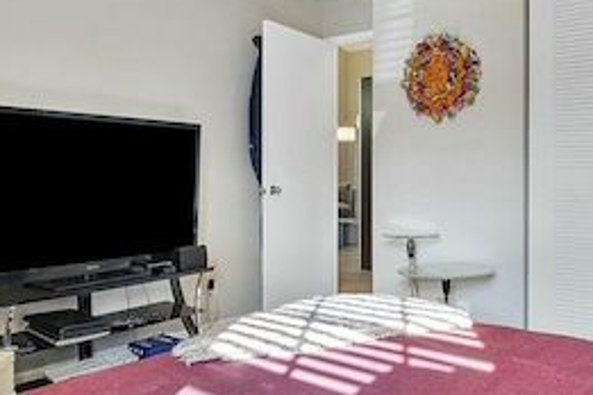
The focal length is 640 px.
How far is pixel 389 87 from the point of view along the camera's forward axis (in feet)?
12.2

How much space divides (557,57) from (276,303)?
2214mm

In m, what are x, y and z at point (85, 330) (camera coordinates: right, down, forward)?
(-0.98, 0.62, 3.09)

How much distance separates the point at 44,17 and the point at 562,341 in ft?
9.45

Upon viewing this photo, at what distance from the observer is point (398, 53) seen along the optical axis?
145 inches

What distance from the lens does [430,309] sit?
6.70 feet

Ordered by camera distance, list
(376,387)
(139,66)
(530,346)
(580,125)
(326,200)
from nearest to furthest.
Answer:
(376,387) < (530,346) < (580,125) < (139,66) < (326,200)

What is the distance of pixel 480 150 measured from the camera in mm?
3355

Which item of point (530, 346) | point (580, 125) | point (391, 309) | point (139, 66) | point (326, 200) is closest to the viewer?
point (530, 346)

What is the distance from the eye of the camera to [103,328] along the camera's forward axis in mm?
3160

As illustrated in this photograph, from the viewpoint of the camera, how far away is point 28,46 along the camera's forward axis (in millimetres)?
3278

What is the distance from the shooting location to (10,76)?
322 centimetres

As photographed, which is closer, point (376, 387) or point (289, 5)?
point (376, 387)

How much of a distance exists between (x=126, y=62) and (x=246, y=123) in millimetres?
965

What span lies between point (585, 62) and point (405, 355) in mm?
1989

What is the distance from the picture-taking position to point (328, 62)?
4.53m

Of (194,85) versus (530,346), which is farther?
(194,85)

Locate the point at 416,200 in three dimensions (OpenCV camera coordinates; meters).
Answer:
(0.70, 0.02, 3.62)

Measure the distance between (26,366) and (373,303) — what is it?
1.98 m

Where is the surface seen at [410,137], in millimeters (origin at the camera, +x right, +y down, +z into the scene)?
(666, -352, 3649)

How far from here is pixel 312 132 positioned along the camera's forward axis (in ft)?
14.4

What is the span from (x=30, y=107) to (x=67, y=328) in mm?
1078

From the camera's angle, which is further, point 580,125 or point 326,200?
point 326,200
